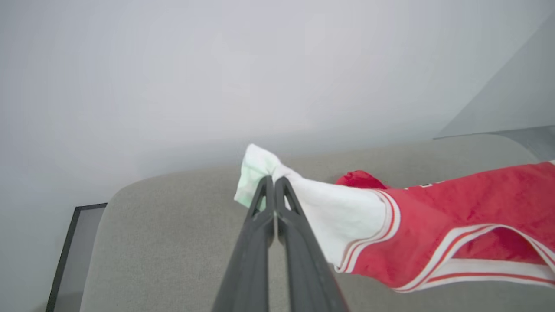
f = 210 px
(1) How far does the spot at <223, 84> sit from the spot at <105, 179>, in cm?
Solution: 48.9 centimetres
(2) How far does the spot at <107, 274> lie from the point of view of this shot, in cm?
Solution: 36.0 centimetres
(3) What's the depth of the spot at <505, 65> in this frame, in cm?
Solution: 59.9 centimetres
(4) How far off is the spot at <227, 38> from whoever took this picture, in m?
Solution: 0.372 metres
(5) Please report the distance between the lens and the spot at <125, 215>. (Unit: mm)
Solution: 423 millimetres
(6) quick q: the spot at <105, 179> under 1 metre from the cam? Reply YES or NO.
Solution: YES
